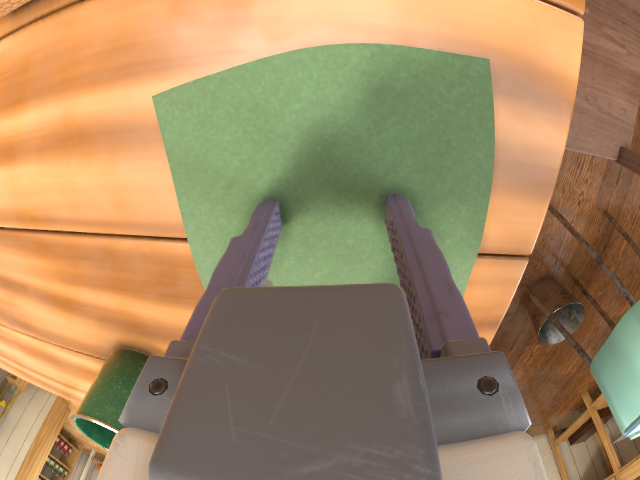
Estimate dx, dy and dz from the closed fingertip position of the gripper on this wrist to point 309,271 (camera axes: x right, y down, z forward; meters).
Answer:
(-0.013, 0.033, 0.021)

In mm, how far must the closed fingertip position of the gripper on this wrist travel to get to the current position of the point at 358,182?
21

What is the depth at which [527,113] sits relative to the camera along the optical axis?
134 mm

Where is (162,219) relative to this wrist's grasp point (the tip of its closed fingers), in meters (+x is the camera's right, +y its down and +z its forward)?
(-0.099, 0.003, 0.008)

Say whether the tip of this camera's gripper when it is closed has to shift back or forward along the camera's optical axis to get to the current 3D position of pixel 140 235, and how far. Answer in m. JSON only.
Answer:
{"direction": "forward", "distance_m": 0.020}

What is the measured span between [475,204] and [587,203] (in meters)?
1.22

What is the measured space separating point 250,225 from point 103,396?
0.20 metres

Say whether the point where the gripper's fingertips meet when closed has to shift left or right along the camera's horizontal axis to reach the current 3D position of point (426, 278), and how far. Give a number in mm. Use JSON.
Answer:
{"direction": "right", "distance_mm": 28}

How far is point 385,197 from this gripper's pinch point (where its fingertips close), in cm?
2.8

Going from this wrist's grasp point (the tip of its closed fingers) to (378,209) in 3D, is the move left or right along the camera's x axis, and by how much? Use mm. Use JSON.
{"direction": "right", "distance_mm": 24}

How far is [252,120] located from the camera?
0.14 meters

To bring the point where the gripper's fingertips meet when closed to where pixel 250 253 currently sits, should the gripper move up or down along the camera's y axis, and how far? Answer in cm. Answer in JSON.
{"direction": "down", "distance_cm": 2.0}

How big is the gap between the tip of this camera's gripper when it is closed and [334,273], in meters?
0.04

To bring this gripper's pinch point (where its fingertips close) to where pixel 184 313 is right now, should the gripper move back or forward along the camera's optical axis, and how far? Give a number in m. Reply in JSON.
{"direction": "forward", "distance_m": 0.047}

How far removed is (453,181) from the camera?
0.16 metres

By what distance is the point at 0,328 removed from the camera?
0.897ft

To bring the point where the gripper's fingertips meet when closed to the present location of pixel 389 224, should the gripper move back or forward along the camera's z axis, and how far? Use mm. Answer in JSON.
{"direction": "back", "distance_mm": 21}

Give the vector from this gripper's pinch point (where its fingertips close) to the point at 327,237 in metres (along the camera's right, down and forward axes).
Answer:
(-0.002, 0.013, 0.009)

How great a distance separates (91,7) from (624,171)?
1.51 meters

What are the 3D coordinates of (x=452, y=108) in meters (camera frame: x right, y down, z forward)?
(0.063, -0.062, 0.137)
